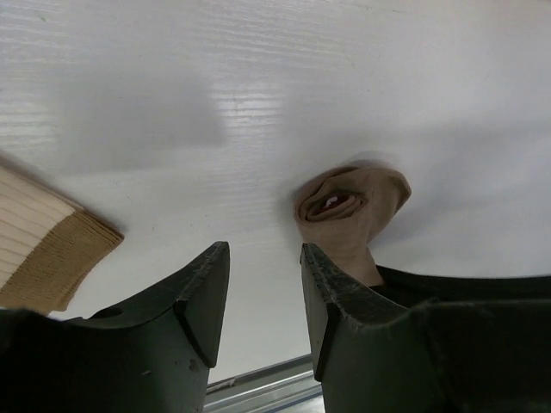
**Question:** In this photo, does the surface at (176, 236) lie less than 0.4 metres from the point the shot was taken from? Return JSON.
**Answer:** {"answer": true}

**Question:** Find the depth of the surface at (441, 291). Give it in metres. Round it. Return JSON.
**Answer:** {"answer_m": 0.20}

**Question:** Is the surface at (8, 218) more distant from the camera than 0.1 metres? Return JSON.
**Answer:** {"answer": true}

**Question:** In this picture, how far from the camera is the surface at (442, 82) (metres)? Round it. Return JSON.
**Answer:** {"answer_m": 0.21}

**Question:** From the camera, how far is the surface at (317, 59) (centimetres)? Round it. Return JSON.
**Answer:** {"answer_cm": 17}

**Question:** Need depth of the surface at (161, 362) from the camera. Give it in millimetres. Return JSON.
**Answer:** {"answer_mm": 63}

